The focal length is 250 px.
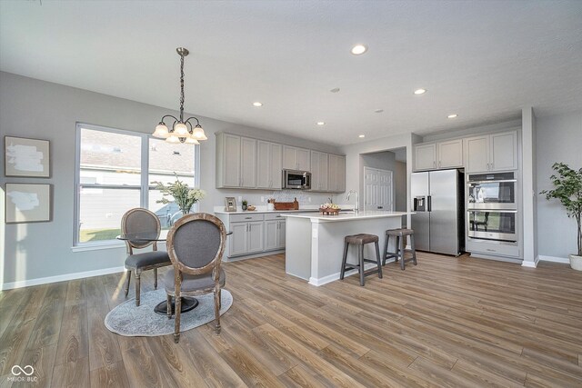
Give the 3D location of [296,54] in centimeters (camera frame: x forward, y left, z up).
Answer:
(274, -7, 155)

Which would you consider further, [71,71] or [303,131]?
[303,131]

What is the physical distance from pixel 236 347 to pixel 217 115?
4.08 m

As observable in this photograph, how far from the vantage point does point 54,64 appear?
2992 millimetres

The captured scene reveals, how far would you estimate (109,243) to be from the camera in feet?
12.8

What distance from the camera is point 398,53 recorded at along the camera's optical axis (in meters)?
2.70

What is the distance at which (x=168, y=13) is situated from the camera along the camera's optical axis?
7.03 feet

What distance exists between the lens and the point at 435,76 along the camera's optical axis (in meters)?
3.22

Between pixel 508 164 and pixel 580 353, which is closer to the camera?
pixel 580 353

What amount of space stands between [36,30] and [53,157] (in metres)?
1.78

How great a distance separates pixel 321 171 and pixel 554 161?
4.61 m

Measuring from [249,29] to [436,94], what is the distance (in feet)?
9.67

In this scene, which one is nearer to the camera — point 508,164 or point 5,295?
point 5,295

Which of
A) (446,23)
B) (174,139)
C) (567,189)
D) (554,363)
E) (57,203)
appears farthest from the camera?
(567,189)

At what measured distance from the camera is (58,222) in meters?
3.51

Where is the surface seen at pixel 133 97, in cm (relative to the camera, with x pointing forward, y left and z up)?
(398, 253, 155)

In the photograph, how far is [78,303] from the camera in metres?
2.74

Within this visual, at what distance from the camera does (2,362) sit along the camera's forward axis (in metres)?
1.75

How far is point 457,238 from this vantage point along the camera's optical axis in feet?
16.7

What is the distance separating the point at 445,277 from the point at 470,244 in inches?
75.4

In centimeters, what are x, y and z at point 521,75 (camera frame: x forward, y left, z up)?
(318, -295, 151)

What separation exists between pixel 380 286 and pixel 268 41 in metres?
3.25

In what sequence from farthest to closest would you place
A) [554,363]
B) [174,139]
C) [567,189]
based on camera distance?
[567,189] > [174,139] > [554,363]
